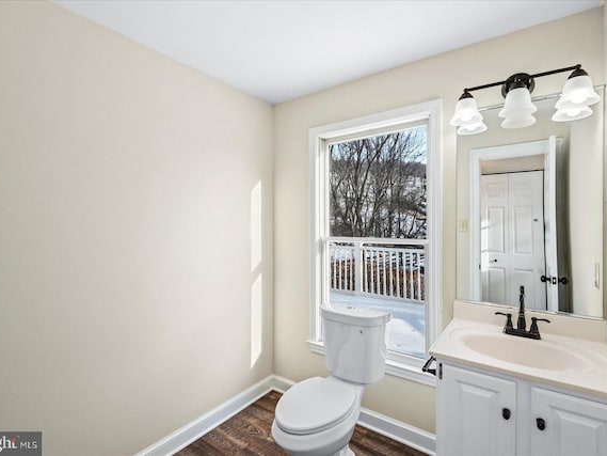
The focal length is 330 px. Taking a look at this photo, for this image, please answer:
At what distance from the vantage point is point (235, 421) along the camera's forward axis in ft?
7.65

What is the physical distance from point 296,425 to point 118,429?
3.33 feet

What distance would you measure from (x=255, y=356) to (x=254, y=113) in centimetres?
194

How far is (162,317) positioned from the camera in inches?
79.6

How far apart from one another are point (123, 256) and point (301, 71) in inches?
63.4

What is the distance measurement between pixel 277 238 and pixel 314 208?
448 mm

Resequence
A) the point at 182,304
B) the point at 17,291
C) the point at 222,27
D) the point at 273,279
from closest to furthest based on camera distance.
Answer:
the point at 17,291
the point at 222,27
the point at 182,304
the point at 273,279

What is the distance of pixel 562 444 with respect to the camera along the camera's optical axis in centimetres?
116

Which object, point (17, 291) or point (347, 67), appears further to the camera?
point (347, 67)

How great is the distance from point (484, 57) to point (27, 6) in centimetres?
230

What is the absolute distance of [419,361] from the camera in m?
2.14

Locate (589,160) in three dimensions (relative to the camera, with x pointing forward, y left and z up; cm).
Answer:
(158, -140, 33)

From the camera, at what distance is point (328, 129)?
2.48 m

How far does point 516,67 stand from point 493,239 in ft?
3.08

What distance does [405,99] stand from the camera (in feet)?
7.00

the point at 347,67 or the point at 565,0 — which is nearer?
the point at 565,0

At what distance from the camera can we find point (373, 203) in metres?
2.47

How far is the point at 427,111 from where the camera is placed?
2.03 m

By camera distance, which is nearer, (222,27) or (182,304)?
(222,27)

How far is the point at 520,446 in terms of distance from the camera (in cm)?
124

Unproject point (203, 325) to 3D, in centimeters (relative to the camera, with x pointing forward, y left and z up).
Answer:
(225, 68, -66)

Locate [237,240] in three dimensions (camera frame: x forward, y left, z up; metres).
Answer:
(2.48, 0.49, -0.10)

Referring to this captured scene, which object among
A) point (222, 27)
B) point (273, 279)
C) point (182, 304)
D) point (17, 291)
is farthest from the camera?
point (273, 279)
